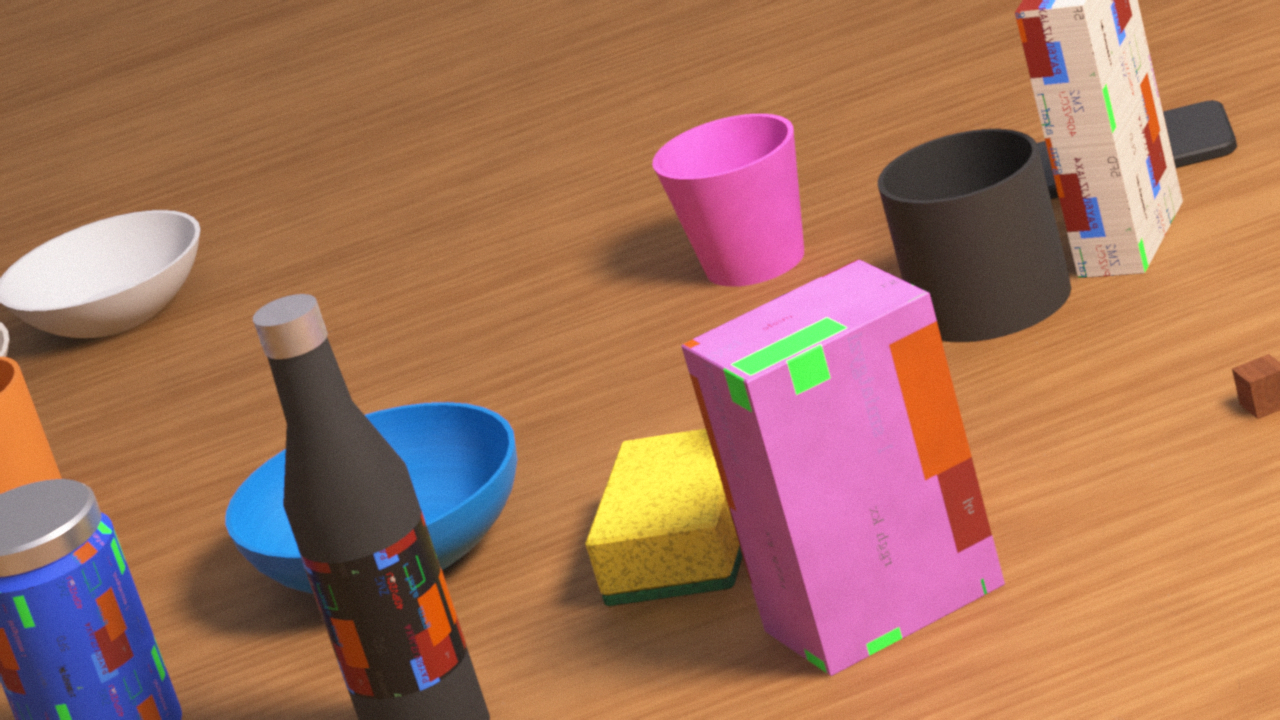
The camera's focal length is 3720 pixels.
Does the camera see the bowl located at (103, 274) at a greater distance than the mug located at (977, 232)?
Yes
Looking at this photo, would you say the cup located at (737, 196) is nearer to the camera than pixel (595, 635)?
No
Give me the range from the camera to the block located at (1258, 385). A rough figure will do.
1.8 metres
